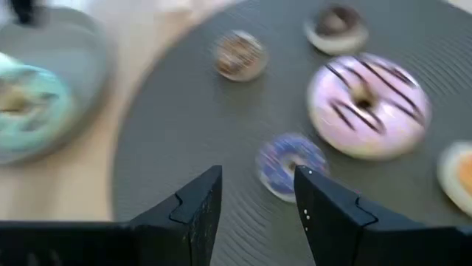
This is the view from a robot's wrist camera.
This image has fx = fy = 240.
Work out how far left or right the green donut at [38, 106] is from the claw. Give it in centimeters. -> The TCP must translate sideways to align with the green donut at [38, 106], by 19.2 cm left.
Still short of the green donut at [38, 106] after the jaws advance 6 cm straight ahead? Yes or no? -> Yes.
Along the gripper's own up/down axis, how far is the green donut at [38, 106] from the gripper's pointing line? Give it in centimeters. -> Seen from the wrist camera, the green donut at [38, 106] sits off the gripper axis vertically, at 0.7 cm up.
